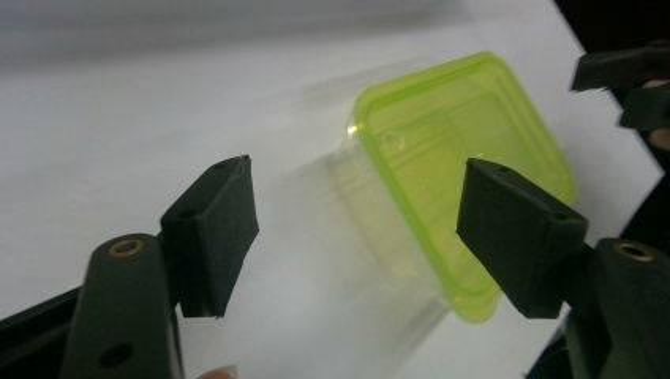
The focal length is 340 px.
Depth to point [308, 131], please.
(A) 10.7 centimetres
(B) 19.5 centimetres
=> B
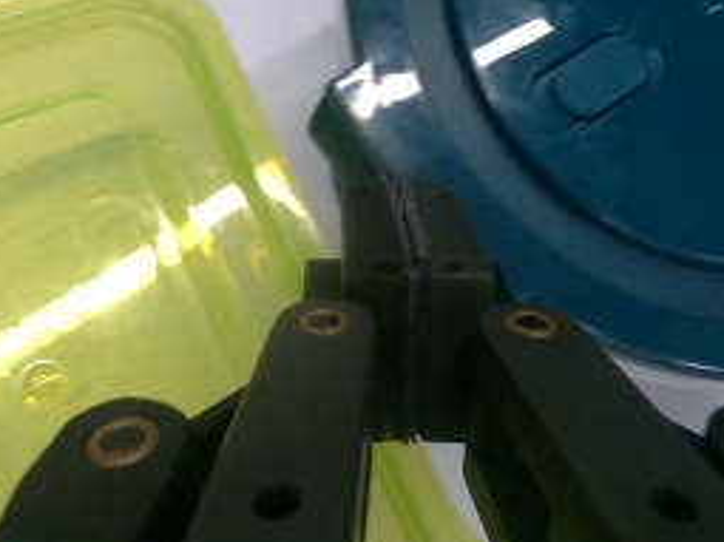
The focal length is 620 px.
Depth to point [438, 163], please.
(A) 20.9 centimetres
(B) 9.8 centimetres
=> B
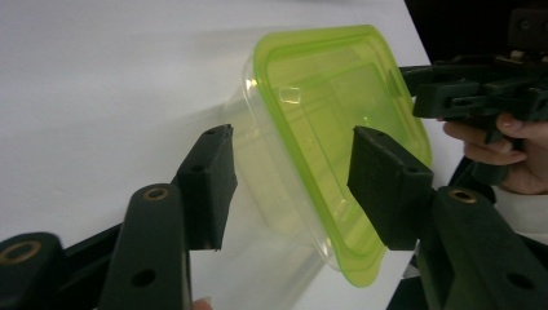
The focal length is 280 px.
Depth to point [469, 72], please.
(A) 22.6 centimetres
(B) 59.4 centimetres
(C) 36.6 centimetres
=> A
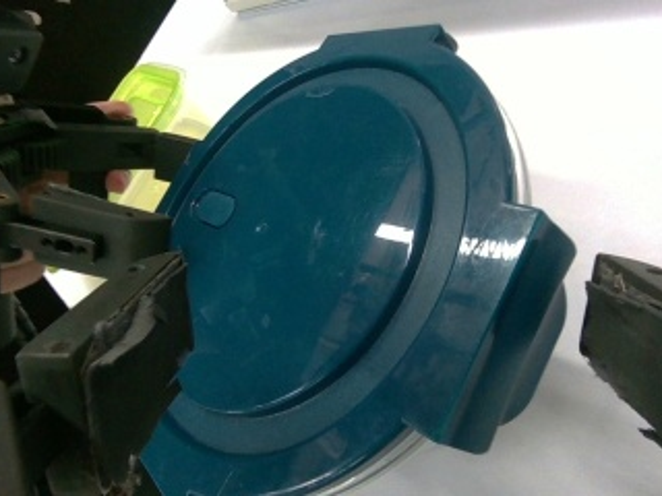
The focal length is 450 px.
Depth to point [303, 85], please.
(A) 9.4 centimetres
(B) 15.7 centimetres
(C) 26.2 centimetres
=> B
